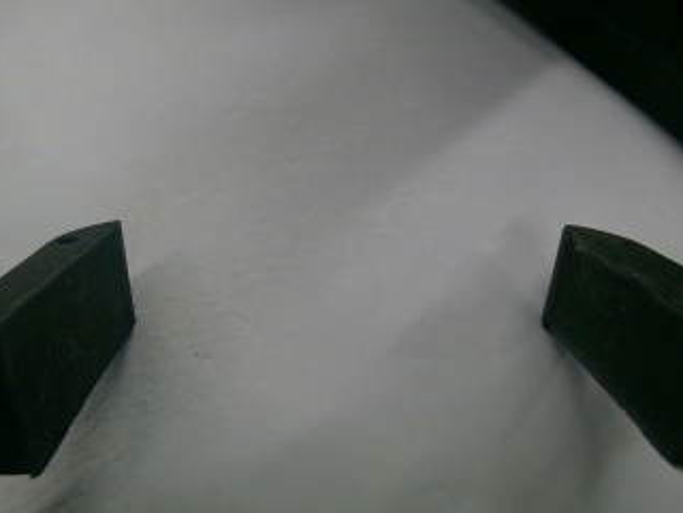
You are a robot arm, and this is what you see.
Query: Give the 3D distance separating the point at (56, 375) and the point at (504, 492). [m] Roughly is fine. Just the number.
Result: 0.08
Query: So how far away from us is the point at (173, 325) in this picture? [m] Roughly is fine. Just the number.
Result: 0.10
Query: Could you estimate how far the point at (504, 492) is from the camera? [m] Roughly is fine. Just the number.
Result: 0.09
